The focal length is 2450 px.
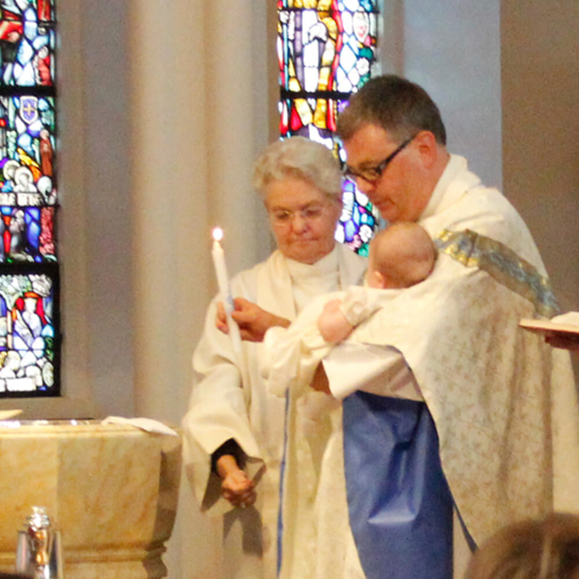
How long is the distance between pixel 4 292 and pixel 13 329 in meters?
0.22

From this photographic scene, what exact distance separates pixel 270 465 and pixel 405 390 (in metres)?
1.54

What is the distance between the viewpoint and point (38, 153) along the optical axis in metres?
13.0

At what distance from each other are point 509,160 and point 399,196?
6030mm

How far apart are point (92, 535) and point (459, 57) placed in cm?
623

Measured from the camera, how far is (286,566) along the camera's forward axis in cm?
673

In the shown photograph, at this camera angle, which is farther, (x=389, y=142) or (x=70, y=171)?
(x=70, y=171)

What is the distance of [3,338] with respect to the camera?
42.0 feet

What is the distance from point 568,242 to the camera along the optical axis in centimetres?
1278

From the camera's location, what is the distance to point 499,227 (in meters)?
6.46

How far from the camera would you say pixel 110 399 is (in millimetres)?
12234

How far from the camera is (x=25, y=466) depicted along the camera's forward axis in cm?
658

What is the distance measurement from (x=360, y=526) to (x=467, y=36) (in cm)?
680

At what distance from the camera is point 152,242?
1030 cm

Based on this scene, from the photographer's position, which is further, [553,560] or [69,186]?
[69,186]

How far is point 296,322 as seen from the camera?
248 inches

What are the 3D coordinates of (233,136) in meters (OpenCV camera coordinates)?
(-0.24, -0.65, 10.46)

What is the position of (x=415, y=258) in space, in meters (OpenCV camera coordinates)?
(0.32, -0.08, 6.18)

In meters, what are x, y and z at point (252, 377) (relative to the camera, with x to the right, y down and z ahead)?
(-0.12, 0.28, 7.69)

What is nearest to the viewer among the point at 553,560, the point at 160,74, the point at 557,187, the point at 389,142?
the point at 553,560

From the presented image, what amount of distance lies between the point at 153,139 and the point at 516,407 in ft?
13.8

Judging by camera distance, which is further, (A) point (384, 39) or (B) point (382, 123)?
(A) point (384, 39)

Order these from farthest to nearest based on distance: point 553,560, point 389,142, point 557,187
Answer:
point 557,187, point 389,142, point 553,560
